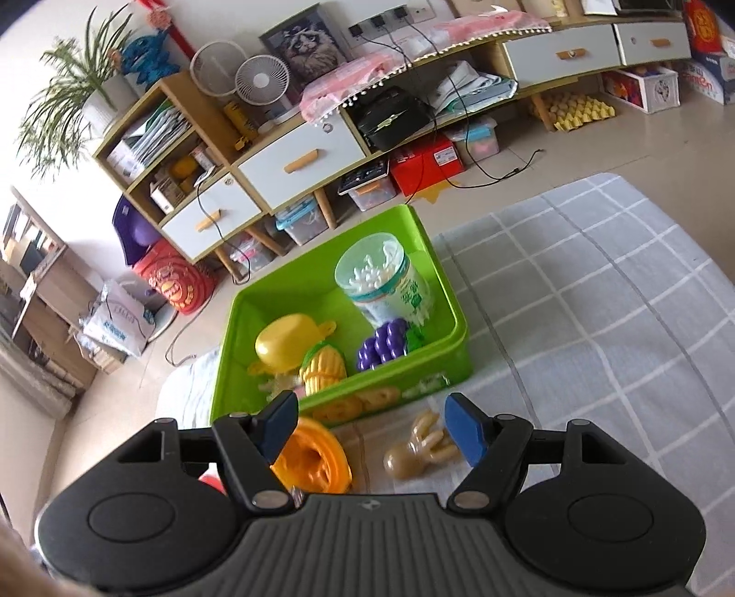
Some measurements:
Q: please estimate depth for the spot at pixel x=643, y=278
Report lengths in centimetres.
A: Roughly 23.6 centimetres.
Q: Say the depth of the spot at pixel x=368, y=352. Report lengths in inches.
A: The depth is 11.5 inches.
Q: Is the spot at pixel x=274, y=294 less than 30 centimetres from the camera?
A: No.
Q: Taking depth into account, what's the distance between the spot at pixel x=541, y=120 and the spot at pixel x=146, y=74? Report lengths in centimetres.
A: It comes to 143.5 centimetres.
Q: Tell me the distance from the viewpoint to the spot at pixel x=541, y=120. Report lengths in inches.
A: 39.5 inches.
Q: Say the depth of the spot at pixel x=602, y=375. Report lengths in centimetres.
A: Close to 21.4 centimetres.
